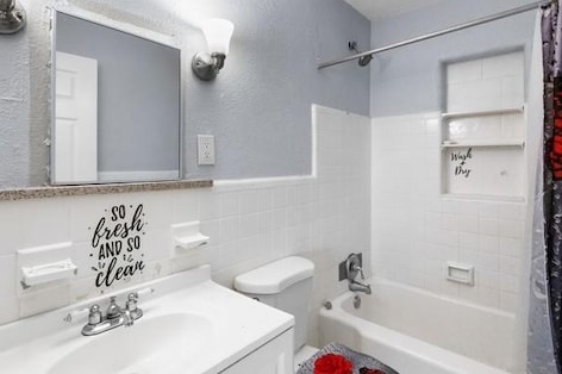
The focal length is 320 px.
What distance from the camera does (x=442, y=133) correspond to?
2.02 meters

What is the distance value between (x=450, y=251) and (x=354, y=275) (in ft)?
2.04

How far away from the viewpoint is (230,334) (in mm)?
901

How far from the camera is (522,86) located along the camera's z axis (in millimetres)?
1756

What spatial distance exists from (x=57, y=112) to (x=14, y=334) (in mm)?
582

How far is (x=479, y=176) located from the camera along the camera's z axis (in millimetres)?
1965

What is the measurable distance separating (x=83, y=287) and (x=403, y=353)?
1.28 m

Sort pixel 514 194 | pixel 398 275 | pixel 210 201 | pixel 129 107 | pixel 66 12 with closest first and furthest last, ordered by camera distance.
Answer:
pixel 66 12 → pixel 129 107 → pixel 210 201 → pixel 514 194 → pixel 398 275

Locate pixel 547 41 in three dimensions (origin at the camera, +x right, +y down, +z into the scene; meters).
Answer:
(1.05, -0.58, 1.20)

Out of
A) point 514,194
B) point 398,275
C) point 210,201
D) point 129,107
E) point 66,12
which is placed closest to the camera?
point 66,12

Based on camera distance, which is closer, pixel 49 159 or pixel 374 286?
pixel 49 159

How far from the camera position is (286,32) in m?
1.58

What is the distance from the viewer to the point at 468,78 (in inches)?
76.7

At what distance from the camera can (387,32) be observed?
7.24 ft

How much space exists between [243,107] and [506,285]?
177 centimetres

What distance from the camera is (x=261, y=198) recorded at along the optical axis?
4.92 feet

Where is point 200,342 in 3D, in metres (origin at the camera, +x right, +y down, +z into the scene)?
(-0.22, 0.43, 0.94)

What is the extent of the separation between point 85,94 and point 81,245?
17.7 inches

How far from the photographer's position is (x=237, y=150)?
1386mm

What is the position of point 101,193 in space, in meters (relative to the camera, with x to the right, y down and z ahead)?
(-0.54, 0.02, 0.97)

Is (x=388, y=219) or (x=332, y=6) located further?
(x=388, y=219)

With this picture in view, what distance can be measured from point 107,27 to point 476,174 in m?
2.08

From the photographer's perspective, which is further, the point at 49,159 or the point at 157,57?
the point at 157,57
